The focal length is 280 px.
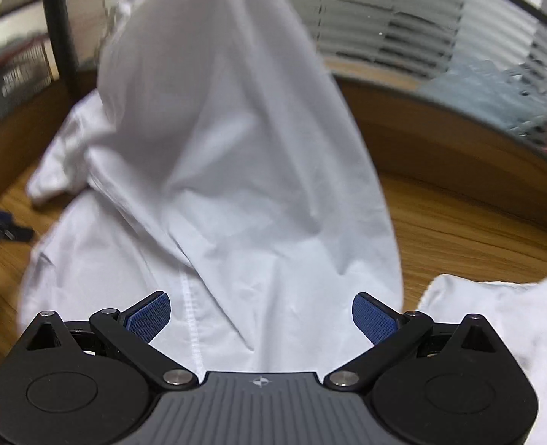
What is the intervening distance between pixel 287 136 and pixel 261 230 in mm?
128

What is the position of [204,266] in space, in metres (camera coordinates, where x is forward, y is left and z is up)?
(0.333, 0.084, -0.053)

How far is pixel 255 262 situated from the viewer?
0.36 metres

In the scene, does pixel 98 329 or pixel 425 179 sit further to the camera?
pixel 425 179

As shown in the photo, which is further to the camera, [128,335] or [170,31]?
[170,31]

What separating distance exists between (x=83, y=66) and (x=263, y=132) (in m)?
0.57

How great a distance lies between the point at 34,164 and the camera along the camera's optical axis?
20.03 inches

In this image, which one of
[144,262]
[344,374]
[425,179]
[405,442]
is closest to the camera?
[405,442]

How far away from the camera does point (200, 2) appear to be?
0.24 metres

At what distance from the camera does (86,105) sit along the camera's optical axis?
14.05 inches

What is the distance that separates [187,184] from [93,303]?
21.7 cm

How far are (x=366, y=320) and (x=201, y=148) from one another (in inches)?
12.66

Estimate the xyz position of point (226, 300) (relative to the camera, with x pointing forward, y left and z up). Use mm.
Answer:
(326, 56, -94)

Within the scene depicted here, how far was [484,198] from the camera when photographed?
447mm

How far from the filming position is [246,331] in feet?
1.03

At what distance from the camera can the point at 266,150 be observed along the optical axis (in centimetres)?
36.1

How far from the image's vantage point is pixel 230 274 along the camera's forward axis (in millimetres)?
339

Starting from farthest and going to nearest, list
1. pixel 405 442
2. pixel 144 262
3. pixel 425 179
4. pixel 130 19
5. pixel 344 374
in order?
1. pixel 425 179
2. pixel 144 262
3. pixel 130 19
4. pixel 344 374
5. pixel 405 442

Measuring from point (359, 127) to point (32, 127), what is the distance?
2.491 ft

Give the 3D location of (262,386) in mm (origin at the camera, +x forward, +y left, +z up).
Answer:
(60, 2, -40)

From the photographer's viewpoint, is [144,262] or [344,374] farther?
[144,262]

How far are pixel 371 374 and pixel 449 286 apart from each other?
324mm

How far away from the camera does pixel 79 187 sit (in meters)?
0.40
